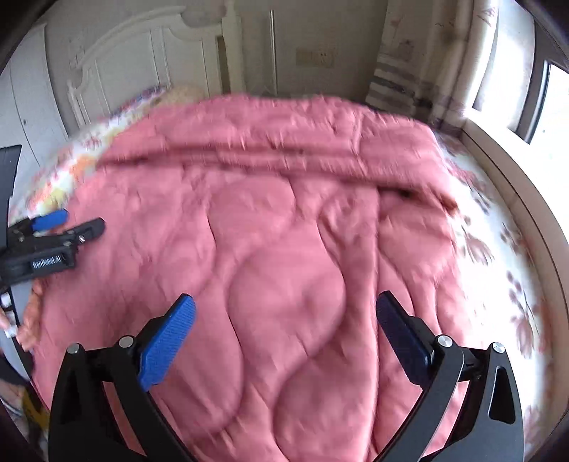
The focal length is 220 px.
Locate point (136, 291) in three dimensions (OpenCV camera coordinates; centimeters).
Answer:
(-11.1, 4.2, 13.1)

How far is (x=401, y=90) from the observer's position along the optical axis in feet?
1.841

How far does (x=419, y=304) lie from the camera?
12.1 centimetres

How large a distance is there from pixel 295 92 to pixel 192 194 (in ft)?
3.291

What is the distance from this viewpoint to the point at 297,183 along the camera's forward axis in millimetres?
194

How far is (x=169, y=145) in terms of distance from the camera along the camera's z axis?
21.6 centimetres

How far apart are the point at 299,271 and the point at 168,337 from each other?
9.1 cm

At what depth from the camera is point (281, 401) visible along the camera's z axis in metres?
0.092

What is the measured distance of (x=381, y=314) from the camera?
101 millimetres

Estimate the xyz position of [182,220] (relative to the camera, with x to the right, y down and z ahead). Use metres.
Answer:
(-0.088, -0.012, 0.172)

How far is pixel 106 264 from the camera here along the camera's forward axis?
14.3 centimetres

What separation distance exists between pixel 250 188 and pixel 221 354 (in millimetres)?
138

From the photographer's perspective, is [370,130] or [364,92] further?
[364,92]

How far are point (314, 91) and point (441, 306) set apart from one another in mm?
1098

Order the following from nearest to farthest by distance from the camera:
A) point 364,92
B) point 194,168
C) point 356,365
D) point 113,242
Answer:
point 356,365
point 113,242
point 194,168
point 364,92

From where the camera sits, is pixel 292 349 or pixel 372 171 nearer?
pixel 292 349

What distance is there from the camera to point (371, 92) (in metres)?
0.659
